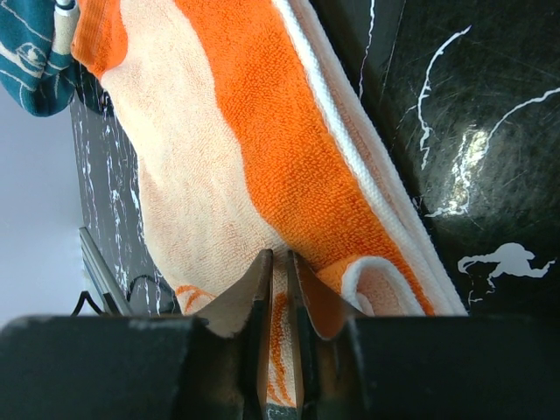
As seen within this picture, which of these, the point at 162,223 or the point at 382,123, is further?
the point at 162,223

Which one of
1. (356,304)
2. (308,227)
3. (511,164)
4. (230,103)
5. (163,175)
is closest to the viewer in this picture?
(511,164)

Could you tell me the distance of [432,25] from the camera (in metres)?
0.10

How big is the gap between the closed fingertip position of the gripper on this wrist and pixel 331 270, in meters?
0.03

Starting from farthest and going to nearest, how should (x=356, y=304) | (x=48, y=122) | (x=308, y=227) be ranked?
1. (x=48, y=122)
2. (x=308, y=227)
3. (x=356, y=304)

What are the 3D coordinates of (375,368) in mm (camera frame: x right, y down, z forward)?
(9, 15, 32)

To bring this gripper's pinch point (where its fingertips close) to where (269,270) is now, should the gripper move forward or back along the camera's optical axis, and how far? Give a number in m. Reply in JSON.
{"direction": "back", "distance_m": 0.024}

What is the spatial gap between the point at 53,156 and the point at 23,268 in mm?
241

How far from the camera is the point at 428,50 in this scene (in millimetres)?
101

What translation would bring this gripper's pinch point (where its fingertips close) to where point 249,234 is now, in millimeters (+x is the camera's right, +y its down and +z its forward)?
(-14, -10, 13)

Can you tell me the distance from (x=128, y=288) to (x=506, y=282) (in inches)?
17.78

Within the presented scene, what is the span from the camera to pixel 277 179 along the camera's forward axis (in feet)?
0.46

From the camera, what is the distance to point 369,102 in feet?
0.39

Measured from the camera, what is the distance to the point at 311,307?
85 millimetres

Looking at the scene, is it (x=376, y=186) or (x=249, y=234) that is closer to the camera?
(x=376, y=186)

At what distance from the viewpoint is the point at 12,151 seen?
0.57m

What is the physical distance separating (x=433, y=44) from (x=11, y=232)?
2.497ft

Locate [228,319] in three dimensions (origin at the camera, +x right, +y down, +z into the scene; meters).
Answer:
(-0.012, 0.024, 0.076)

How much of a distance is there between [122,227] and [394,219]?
0.39 meters

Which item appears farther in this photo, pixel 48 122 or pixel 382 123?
pixel 48 122

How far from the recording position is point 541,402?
0.03 metres

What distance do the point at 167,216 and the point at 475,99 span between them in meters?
0.19

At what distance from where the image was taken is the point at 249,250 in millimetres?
165

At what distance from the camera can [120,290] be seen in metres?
0.49

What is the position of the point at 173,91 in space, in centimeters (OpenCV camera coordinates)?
(-6.5, -7.2, 20.1)

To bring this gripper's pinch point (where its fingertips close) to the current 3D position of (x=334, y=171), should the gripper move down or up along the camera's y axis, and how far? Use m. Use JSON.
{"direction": "up", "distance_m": 0.035}

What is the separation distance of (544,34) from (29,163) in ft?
2.35
